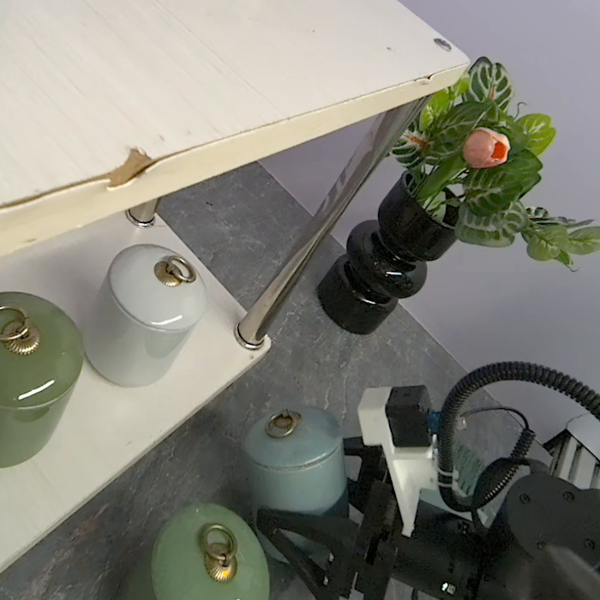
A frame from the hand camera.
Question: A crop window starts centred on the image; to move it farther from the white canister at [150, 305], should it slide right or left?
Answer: right

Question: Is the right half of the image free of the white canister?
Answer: yes

